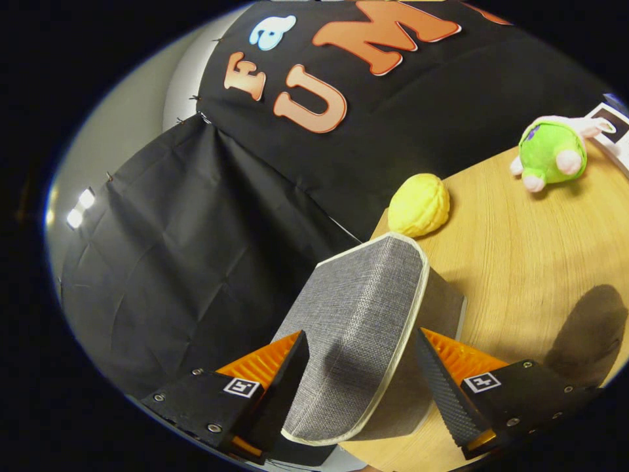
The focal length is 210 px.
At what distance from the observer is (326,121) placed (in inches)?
27.76

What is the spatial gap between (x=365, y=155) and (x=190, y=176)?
849 mm

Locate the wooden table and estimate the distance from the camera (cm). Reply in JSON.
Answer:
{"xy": [525, 262], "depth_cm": 18.4}

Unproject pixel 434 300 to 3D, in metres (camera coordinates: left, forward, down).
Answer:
(-0.133, 0.206, 0.085)

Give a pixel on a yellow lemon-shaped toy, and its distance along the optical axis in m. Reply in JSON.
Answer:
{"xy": [419, 204], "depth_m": 0.405}

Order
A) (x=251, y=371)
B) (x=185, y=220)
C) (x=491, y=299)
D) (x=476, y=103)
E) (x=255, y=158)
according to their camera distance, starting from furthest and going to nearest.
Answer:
(x=255, y=158) → (x=185, y=220) → (x=476, y=103) → (x=491, y=299) → (x=251, y=371)

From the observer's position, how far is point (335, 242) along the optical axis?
3.246ft

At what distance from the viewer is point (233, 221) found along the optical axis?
900 millimetres

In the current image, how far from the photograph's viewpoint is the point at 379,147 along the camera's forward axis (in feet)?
2.206

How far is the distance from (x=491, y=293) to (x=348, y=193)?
829 millimetres

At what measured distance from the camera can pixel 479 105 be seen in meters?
0.329

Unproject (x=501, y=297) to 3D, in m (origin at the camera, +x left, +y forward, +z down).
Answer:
(-0.243, 0.194, 0.095)

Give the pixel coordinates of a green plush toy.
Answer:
[551, 154]

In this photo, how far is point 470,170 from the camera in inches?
17.88

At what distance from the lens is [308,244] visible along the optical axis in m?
0.964

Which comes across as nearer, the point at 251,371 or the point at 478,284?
the point at 251,371

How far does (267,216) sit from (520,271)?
3.072ft

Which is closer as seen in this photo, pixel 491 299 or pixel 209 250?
pixel 491 299

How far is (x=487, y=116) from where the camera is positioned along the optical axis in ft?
1.107

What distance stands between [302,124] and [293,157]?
21.6 cm
